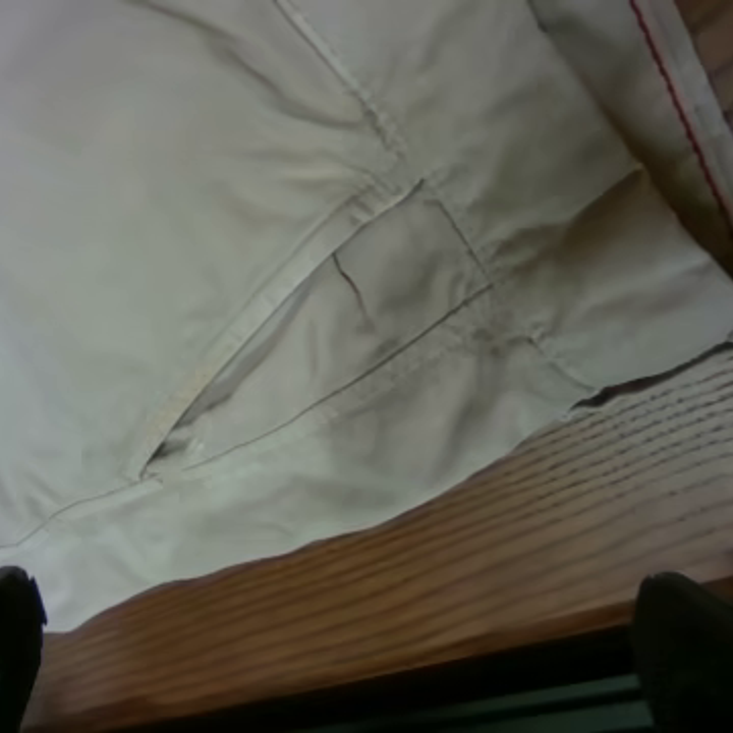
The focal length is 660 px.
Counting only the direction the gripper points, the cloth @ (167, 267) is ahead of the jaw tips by 11.0cm.
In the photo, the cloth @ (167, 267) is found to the left of the gripper.
